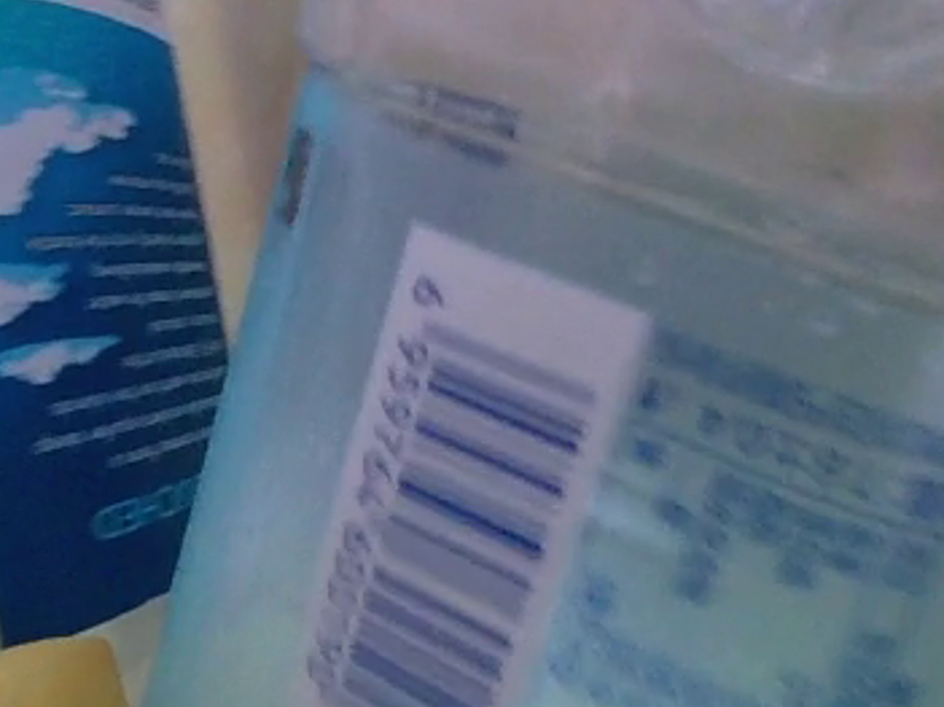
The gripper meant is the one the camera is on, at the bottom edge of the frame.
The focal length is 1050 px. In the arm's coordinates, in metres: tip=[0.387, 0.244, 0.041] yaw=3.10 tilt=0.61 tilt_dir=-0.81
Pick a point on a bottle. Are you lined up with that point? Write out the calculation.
Bottle: at (783, 307)
Going straight down, the gripper lands at: (551, 680)
Gap right in the picture ≈ 0.026 m
Gap up in the picture ≈ 0.034 m
Picture right, in the arm's axes = (cos(yaw), sin(yaw)) = (cos(3.10), sin(3.10)) = (-0.999, 0.042)
Picture up, in the arm's axes = (-sin(yaw), cos(yaw)) = (-0.042, -0.999)
Move = gap right × picture right + gap up × picture up = 0.026 × (-0.999, 0.042) + 0.034 × (-0.042, -0.999) = (-0.027, -0.033) m
Goal = tip + move = (0.387, 0.244) + (-0.027, -0.033) = (0.360, 0.211) m
Distance to move = √((-0.027)² + (-0.033)²) = 0.043 m
Lined up (within 0.02 m)? 0.043 ≥ 0.02, so no
